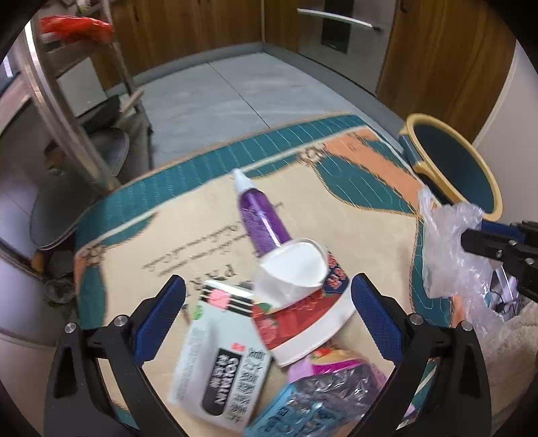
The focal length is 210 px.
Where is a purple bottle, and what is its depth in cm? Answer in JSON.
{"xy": [266, 231], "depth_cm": 18.6}
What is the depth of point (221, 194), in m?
0.235
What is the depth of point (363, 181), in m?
0.242
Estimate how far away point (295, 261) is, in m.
0.145
